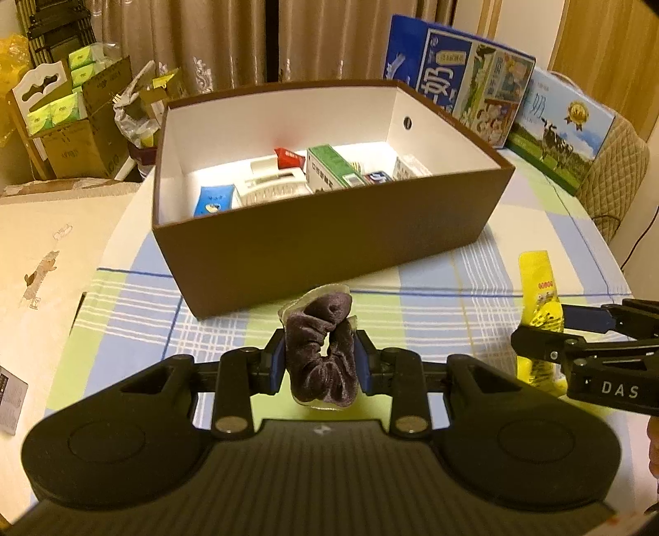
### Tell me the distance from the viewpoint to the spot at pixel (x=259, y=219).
Roughly 20.2 centimetres from the viewpoint.

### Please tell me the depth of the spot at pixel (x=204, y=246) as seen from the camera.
I'd estimate 20.2 centimetres.

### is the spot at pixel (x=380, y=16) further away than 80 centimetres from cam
yes

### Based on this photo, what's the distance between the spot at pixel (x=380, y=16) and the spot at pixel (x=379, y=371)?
Just about 153.3 centimetres.

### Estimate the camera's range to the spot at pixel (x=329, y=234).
Maybe 24.2 centimetres.

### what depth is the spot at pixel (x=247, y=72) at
The spot at pixel (x=247, y=72) sits about 126.4 centimetres away.

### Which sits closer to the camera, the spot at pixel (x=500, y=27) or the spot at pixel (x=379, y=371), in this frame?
The spot at pixel (x=379, y=371) is in front.

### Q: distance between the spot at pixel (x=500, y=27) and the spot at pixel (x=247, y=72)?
113.7 centimetres

